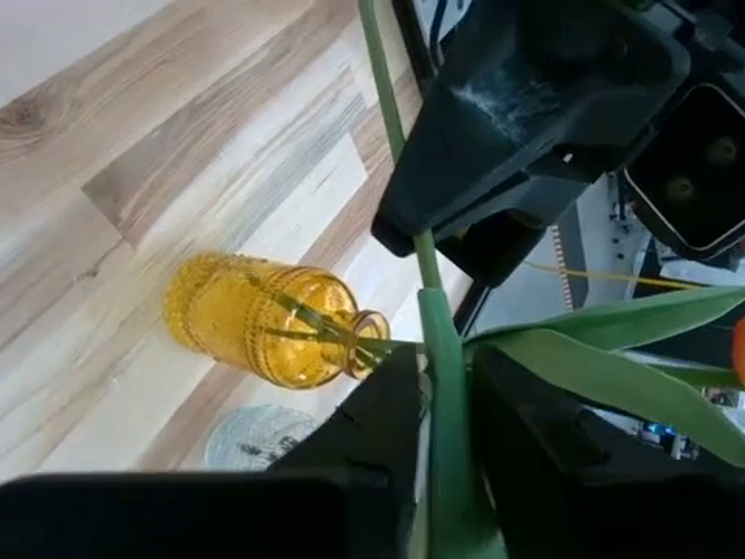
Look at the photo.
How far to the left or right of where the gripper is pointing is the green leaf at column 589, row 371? Right: 1.7 inches.
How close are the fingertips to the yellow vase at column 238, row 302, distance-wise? 6.9 inches.
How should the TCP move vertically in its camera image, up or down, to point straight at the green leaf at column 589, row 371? Down.
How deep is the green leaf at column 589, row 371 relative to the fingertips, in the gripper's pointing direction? 1.0 inches.
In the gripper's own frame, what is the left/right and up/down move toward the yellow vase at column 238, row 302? Left: 3.6 inches and down: 1.7 inches.
